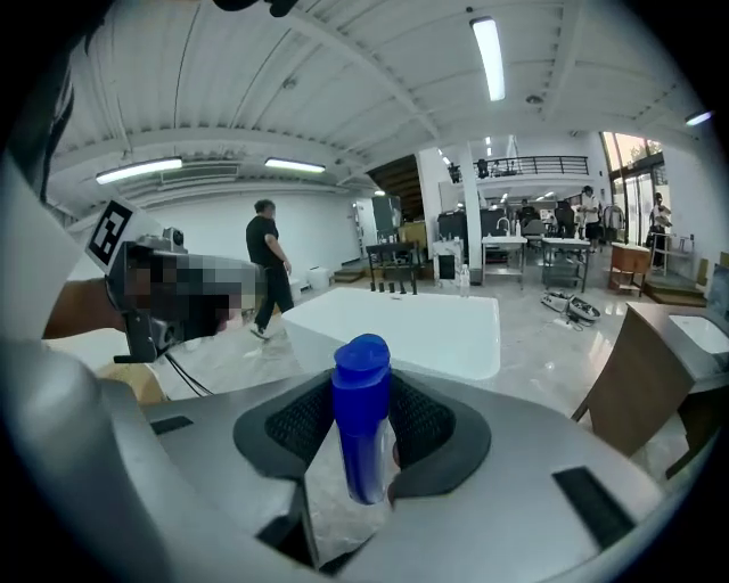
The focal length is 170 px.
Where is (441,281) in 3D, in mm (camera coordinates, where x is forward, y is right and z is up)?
(2828, 1310, 83)

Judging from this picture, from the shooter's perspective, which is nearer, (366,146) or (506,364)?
(506,364)

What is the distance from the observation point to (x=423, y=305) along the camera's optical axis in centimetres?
112.7

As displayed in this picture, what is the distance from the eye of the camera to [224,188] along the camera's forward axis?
7.495 feet

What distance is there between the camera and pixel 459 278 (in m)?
2.629

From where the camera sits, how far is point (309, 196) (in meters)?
4.104

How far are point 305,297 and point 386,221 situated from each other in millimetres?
2528

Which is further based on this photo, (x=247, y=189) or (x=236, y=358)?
(x=247, y=189)

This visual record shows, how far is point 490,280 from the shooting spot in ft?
9.098

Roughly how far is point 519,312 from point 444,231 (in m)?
2.042

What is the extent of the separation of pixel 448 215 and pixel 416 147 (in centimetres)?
146.1

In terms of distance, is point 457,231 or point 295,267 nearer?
point 457,231

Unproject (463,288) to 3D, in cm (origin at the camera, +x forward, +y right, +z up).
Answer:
(105.7, 65.0, -1.4)

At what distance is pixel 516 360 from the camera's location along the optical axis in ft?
3.490

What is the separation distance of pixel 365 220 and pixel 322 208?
5.118 ft

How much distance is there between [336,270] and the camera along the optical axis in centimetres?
501.9

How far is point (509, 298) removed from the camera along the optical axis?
200.5cm
